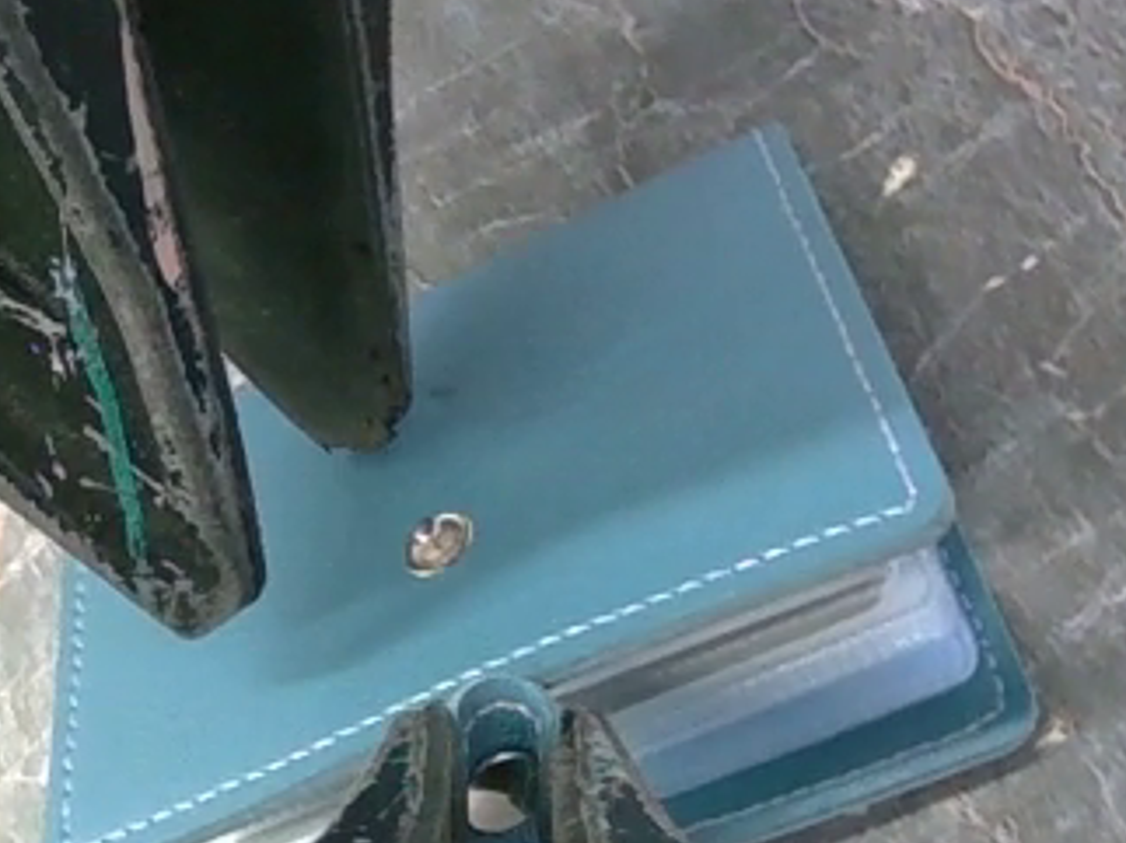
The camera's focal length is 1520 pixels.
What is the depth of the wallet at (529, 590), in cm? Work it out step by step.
True size ≈ 10.2 cm
Opposite edges: (50, 791), (921, 426)
Size in the image = √((921 − 50)² + (791 − 426)²) = 944 px
Distance = focal length × true size ÷ size in the image = 1520 × 10.2 ÷ 944 = 16.4 cm
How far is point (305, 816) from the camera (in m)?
0.163
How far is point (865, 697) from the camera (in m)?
0.160
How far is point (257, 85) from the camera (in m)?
0.153
